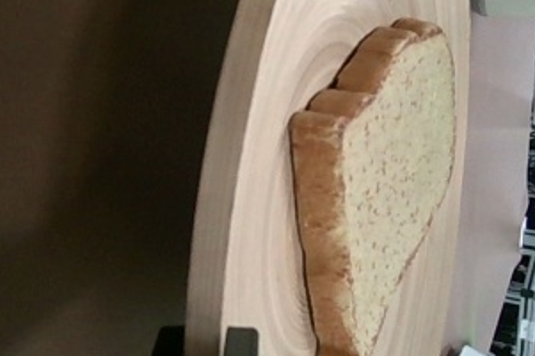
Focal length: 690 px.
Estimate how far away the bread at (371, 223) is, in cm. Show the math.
True span ≈ 12.1 cm
Opposite edges: (371, 31), (371, 353)
Span in the image = 353 − 31 = 322 px
Depth = focal length × true span / span in the image = 690 × 12.1 / 322 = 25.9 cm
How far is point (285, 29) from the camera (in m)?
0.181
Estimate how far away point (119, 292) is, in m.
0.227
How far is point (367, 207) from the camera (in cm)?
23.8
